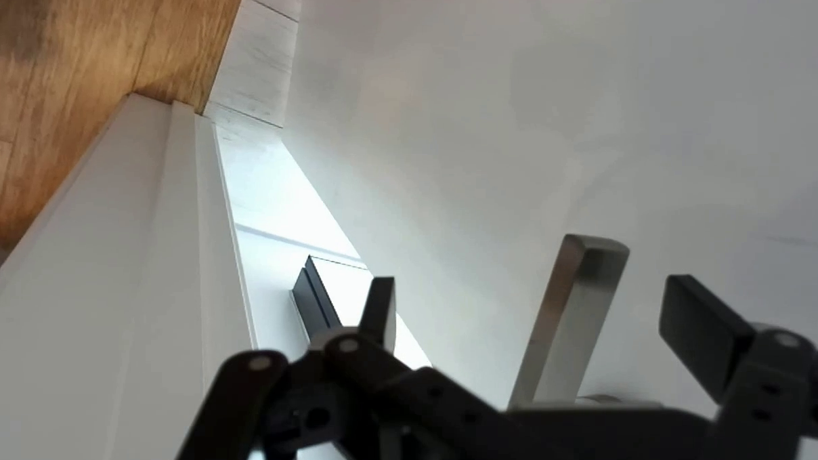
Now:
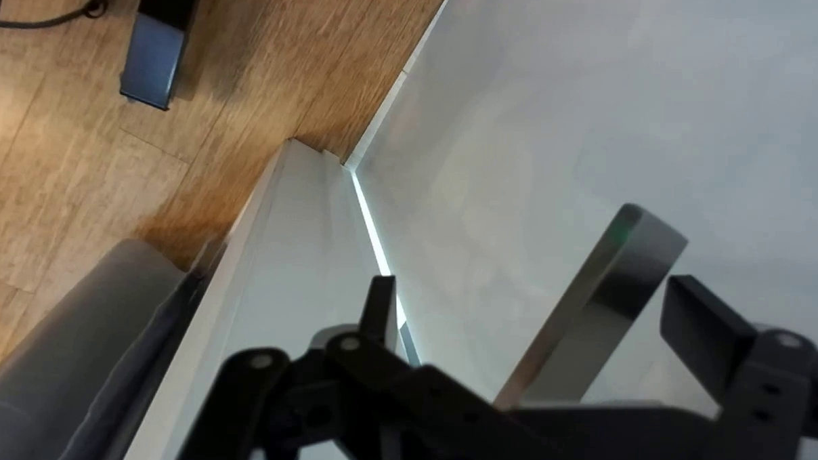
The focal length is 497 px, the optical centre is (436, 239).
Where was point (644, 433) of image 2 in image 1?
on the gripper
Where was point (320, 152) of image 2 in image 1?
[169, 104]
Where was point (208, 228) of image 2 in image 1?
hidden
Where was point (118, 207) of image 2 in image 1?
out of view
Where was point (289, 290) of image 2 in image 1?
[83, 279]
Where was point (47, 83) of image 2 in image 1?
out of view
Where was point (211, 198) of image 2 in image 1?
[52, 177]
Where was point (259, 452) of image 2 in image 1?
on the gripper
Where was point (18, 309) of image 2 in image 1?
out of view
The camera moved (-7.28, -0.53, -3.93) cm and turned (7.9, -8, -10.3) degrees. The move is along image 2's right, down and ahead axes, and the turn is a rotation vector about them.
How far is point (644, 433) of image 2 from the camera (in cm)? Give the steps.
In image 1: it moves with the camera, so can't triangulate
Estimated depth: about 8.9 cm
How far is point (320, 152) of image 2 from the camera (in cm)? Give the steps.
In image 1: (169, 104)
Lens distortion: small
Without the rotation = (169, 104) rotated by (-7.9, 8, 10.3) degrees = (279, 145)
Parallax in x = 279 - 320 = -41 px
Pixels from centre = 279 - 436 = -157 px
Depth = (focal length * move right - pixels from centre * move ahead) / parallax = (497 * (-7.28) - (-157) * (-3.93)) / (-41) = (-3618.16 - 617.01) / (-41) = -4235.17 / (-41) = 103.3 cm
